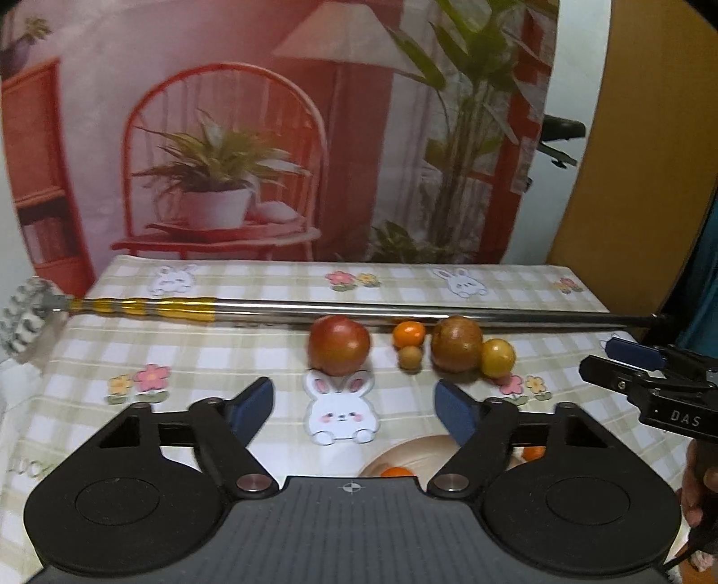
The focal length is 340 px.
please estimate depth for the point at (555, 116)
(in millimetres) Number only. 745
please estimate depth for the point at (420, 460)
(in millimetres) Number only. 269
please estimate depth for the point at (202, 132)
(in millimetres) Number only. 504
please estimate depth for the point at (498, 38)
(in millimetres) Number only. 481
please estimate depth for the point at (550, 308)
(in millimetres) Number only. 499
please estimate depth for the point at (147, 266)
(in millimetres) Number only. 476
